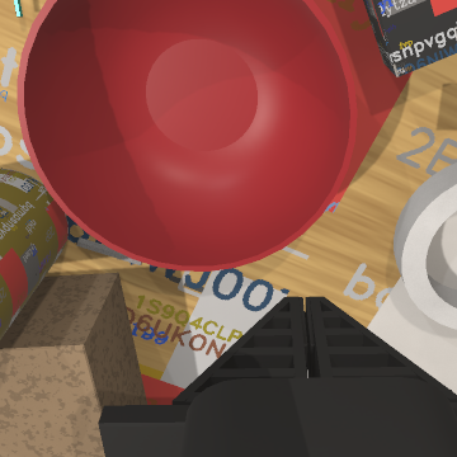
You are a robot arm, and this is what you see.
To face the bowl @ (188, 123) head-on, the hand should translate 5 centimeters left and 1 centimeter up.
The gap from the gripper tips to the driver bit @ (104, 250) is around 20 centimeters.
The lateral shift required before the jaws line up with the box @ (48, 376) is 12 centimeters left.
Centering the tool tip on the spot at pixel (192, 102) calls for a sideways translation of 5 centimeters left.
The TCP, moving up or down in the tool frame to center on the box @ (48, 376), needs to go 10 centimeters down.
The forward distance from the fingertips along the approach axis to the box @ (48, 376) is 9 centimeters.
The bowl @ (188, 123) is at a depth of 30 centimeters.
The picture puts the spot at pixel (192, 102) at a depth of 30 centimeters.
